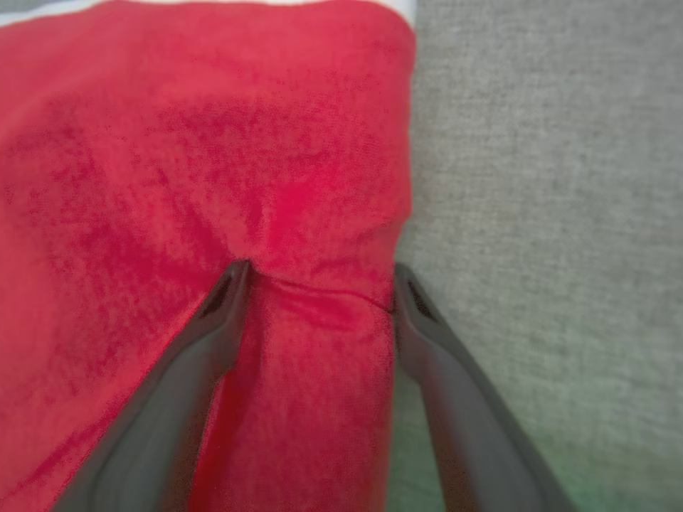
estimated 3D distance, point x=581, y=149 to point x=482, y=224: 3.0 cm
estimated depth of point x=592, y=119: 8.9 cm
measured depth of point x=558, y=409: 8.1 cm
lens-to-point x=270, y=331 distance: 9.6 cm
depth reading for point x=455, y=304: 8.9 cm
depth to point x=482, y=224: 9.0 cm
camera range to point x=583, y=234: 8.5 cm
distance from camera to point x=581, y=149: 8.8 cm
